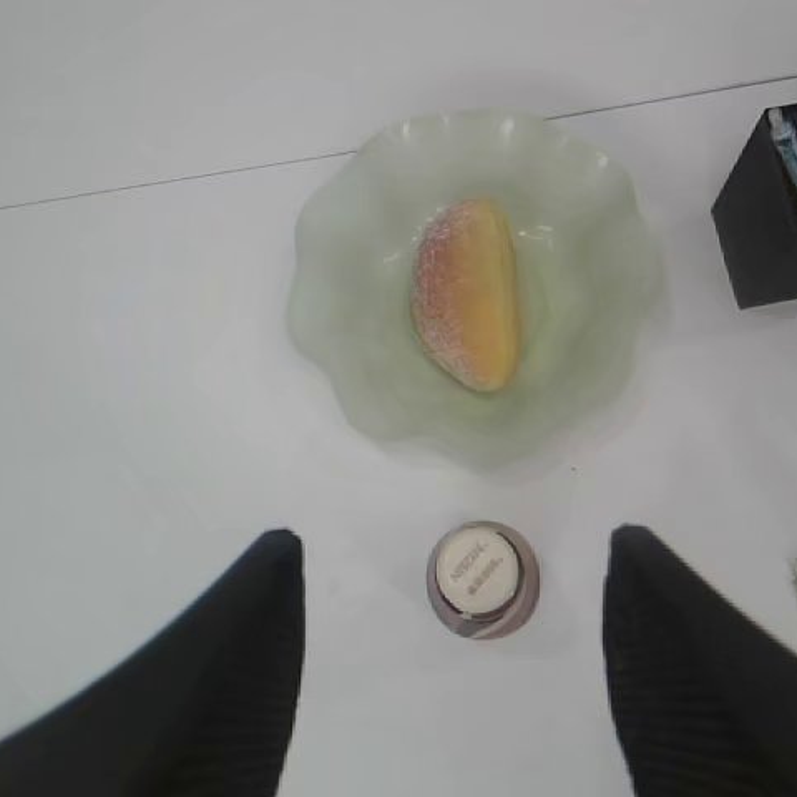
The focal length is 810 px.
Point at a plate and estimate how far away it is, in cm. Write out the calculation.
Position in the image: (590, 261)
Endpoints: (296, 242), (642, 322)
Size in the image = √((642 − 296)² + (322 − 242)²) = 355 px
Physical size ≈ 20.9 cm
Depth = focal length × physical size / size in the image = 810 × 20.9 / 355 = 47.7 cm
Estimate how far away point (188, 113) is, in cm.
58.8
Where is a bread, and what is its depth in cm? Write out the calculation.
Position in the image: (464, 286)
Endpoints: (464, 203), (464, 384)
Size in the image = 384 − 203 = 181 px
Physical size ≈ 10.8 cm
Depth = focal length × physical size / size in the image = 810 × 10.8 / 181 = 48.3 cm
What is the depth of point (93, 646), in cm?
48.5
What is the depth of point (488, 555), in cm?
31.7
